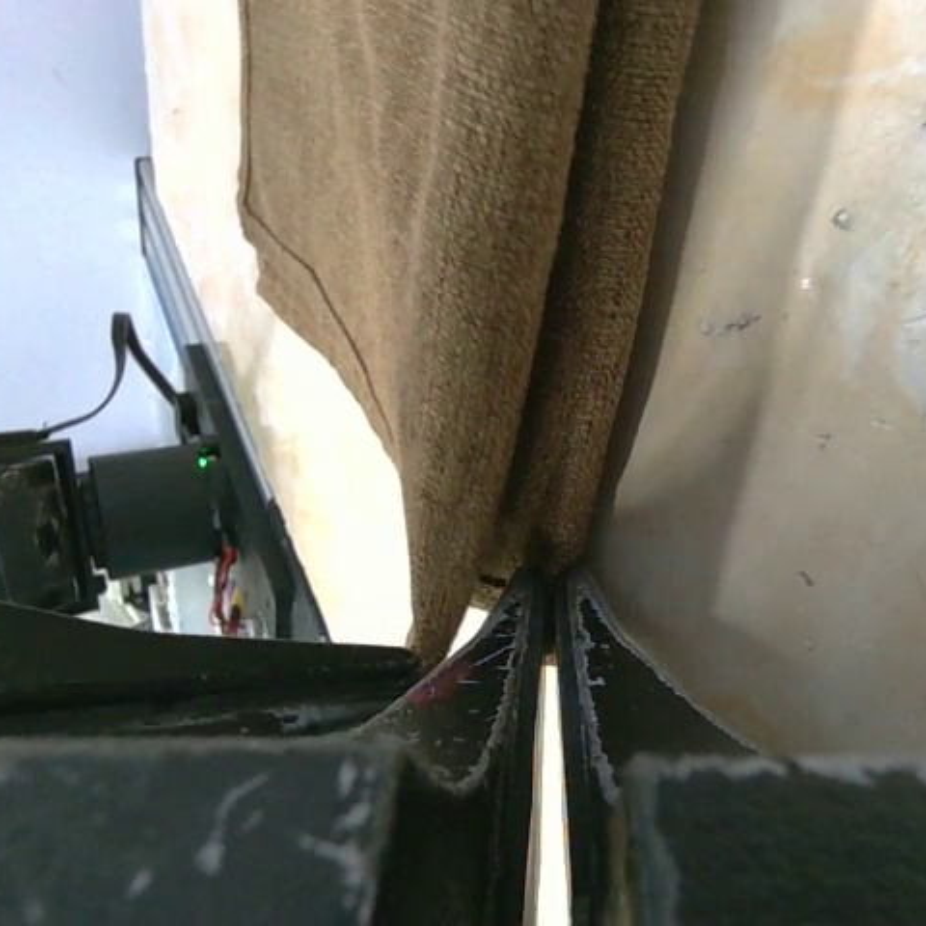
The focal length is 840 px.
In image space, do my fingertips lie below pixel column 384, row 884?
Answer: No.
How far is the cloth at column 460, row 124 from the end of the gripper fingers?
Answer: Around 3.0 in.
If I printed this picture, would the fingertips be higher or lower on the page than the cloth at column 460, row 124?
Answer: Lower.
